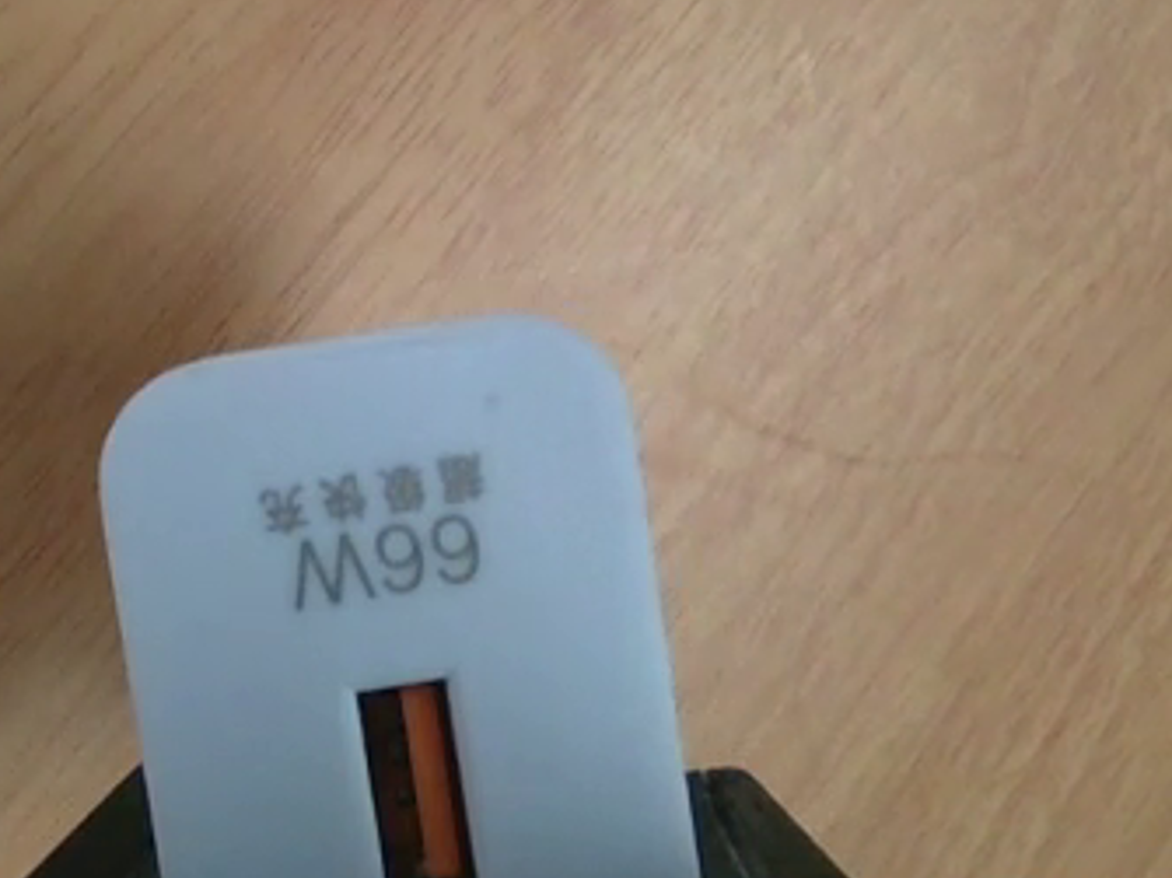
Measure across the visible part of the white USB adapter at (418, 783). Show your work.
True size ≈ 2.8 cm
Endpoints: (155, 822), (678, 746)
Apparent size = sqrt((678 - 155)^2 + (822 - 746)^2) = 528 px
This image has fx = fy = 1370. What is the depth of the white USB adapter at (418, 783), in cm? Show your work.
Depth = focal length * true size / apparent size = 1370 * 2.8 / 528 = 7.3 cm
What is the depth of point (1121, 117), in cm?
18.6
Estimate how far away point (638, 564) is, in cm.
7.3
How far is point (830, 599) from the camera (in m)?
0.176
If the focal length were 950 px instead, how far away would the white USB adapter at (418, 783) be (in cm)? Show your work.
Depth = focal length * true size / apparent size = 950 * 2.8 / 528 = 5.0 cm
